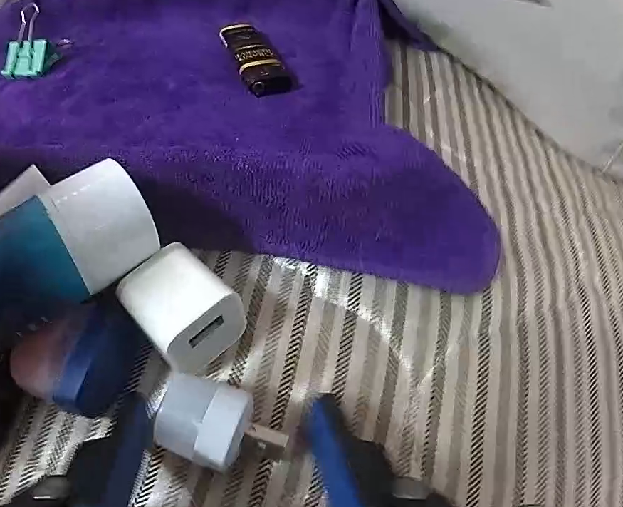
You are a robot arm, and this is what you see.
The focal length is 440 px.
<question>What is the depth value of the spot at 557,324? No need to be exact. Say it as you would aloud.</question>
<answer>One hundred forty-seven millimetres.</answer>
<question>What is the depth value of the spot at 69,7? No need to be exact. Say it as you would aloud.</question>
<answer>Two hundred sixty-nine millimetres.</answer>
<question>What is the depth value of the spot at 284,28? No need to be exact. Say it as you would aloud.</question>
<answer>Two hundred sixty-one millimetres.</answer>
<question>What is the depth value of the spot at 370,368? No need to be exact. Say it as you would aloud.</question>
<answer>One hundred thirty-four millimetres.</answer>
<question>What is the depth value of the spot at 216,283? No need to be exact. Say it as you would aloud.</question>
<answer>One hundred twenty-two millimetres.</answer>
